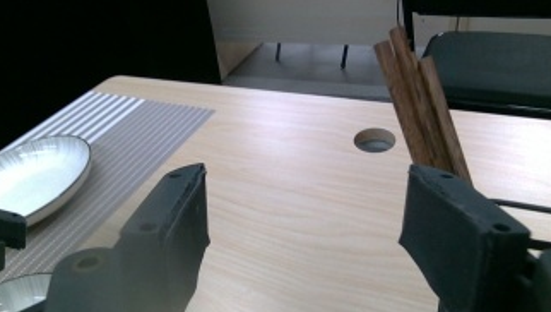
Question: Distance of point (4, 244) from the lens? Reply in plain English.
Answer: It's about 9.1in away.

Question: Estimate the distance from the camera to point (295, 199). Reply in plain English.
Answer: I'd estimate 15.7in.

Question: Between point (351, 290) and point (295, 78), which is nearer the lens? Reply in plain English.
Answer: It's point (351, 290).

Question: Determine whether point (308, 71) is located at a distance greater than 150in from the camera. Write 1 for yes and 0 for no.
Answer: 0

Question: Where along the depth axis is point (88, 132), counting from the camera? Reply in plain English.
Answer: It's 22.9in away.

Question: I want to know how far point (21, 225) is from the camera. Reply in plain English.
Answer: The depth is 9.9in.

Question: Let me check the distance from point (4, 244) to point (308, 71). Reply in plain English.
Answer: roughly 76.6in

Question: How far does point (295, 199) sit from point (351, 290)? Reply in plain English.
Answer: About 4.7in, straight-line.

